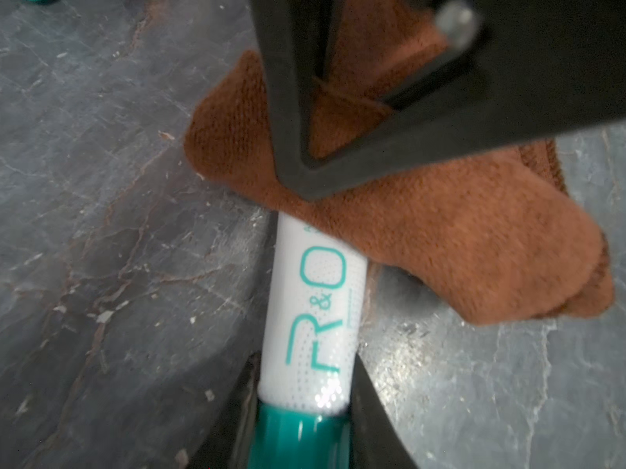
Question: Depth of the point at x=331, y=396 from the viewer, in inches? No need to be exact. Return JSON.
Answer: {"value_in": 3}

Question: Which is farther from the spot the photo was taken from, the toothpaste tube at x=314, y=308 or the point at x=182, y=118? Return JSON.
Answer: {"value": "point at x=182, y=118"}

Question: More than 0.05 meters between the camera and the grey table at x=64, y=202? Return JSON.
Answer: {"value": true}

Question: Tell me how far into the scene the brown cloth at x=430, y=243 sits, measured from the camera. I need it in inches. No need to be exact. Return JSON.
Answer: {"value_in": 3}

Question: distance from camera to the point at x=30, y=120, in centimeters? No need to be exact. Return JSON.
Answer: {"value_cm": 11}

